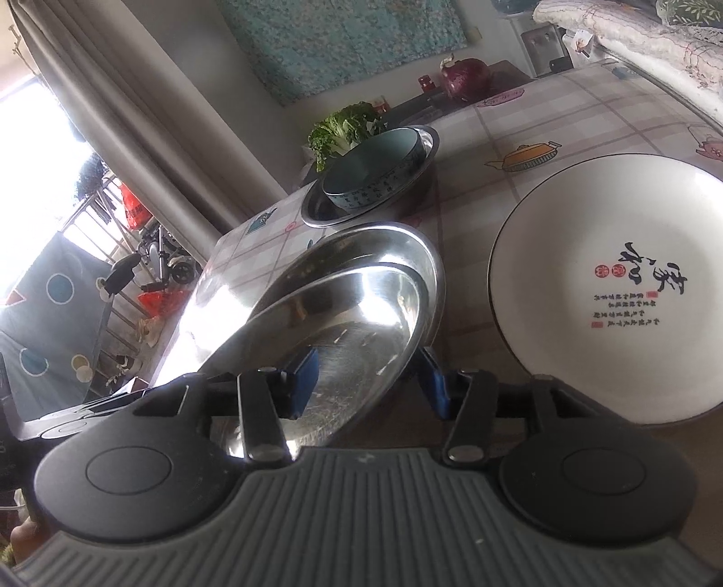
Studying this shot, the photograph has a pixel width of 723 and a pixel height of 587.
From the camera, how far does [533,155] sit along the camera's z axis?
282 mm

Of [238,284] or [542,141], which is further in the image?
[238,284]

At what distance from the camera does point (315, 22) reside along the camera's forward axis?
153.2 centimetres

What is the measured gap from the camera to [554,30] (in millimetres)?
1190

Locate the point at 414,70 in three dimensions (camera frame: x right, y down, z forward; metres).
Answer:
(0.284, -1.207, 1.720)

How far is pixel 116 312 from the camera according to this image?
6.336 feet

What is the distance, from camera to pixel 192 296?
0.54 m

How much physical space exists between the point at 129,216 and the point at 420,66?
80.88 inches

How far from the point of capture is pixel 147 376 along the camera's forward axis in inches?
65.10

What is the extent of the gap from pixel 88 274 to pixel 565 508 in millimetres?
2635

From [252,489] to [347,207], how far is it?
28.6 centimetres

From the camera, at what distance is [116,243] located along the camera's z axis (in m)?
2.08

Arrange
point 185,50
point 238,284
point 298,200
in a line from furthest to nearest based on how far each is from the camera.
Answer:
1. point 185,50
2. point 298,200
3. point 238,284

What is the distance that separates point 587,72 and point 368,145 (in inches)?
13.10

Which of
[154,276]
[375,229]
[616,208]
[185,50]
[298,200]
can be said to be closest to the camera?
[616,208]

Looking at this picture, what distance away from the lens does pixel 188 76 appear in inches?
51.20

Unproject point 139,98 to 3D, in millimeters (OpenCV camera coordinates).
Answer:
(-1158, -905, 1261)

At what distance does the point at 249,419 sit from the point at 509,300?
0.15 meters

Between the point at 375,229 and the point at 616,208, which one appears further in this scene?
the point at 375,229

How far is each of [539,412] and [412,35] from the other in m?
2.05

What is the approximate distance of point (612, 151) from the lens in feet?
0.73

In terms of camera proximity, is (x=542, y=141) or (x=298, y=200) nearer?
(x=542, y=141)

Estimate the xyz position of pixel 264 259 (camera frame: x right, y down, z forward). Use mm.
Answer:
(-142, -22, 456)
